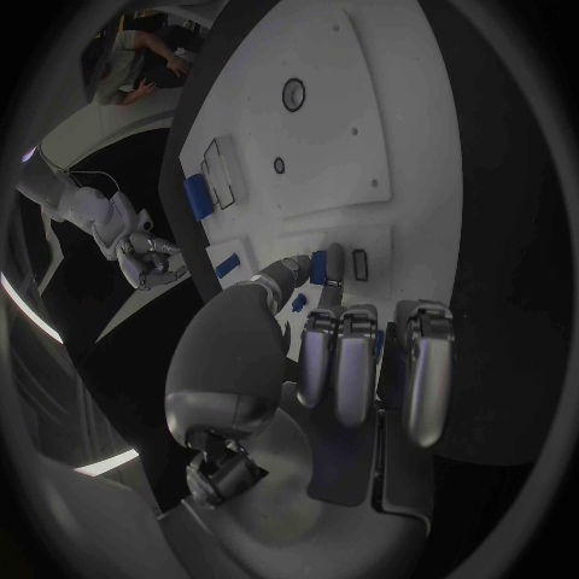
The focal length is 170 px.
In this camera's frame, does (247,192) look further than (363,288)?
Yes

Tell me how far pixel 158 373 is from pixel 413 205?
160.5cm

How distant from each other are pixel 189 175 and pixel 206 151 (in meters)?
0.127

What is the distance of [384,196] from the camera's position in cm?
9.3

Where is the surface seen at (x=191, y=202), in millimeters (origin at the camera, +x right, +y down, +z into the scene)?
(-166, -114, 223)

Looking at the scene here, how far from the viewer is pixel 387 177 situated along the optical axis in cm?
8.6

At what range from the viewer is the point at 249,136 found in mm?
140

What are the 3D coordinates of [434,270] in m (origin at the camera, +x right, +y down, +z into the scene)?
(0.106, -0.011, 0.096)

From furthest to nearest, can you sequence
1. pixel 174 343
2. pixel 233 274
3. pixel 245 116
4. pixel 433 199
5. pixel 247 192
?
pixel 174 343 > pixel 233 274 > pixel 247 192 > pixel 245 116 > pixel 433 199

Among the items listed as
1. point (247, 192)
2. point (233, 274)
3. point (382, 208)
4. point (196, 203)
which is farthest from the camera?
point (233, 274)

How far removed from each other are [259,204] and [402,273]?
156 millimetres

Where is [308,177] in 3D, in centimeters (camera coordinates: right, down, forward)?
(1.2, -7.2, 12.0)

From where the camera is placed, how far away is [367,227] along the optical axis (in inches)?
4.49

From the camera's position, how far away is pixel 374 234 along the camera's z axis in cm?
11.0

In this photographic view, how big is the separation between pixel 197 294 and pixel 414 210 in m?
1.621

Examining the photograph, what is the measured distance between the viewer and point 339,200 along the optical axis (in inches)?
4.50

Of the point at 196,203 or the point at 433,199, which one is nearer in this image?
the point at 433,199

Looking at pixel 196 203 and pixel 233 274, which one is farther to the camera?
pixel 233 274

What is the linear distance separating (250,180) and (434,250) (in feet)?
0.612

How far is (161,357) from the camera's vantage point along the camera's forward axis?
1.047m

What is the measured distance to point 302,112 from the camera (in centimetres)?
9.5

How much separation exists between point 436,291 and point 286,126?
0.159 m

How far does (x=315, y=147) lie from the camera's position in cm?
10.4
